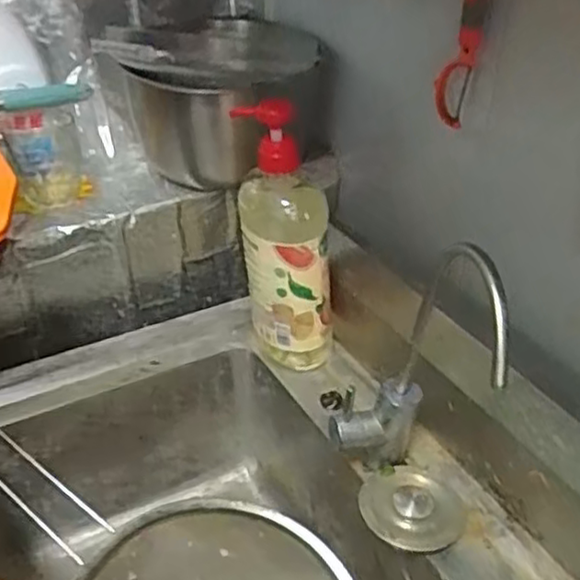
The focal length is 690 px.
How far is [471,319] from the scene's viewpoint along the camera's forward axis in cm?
63.6

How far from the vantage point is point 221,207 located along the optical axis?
892mm

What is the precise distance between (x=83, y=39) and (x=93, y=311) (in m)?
0.37

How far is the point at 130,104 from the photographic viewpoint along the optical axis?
3.212 ft

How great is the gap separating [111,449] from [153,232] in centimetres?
27.0

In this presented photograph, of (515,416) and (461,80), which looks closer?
(515,416)

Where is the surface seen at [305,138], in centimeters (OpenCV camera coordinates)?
(2.0, -19.4, 88.7)

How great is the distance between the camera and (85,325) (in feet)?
2.83

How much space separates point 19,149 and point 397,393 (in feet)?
1.85

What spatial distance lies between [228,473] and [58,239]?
14.48 inches

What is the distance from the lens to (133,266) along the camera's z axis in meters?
0.87

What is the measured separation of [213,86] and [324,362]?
0.33 metres

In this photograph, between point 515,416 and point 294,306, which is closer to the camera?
point 515,416

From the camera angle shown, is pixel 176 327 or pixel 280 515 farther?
pixel 176 327

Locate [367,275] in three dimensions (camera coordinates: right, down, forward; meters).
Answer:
(0.082, -0.015, 0.733)

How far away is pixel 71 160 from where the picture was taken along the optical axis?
869 millimetres

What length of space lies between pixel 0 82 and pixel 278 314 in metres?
0.50

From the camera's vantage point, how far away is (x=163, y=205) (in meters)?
0.86

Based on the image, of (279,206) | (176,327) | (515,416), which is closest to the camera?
(515,416)

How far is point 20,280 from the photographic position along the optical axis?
805mm

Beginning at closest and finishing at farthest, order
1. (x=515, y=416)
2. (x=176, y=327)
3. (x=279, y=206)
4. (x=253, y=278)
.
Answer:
(x=515, y=416), (x=279, y=206), (x=253, y=278), (x=176, y=327)

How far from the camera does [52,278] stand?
82.3 cm

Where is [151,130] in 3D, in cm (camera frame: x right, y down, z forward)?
(-20.9, -23.9, 103.7)
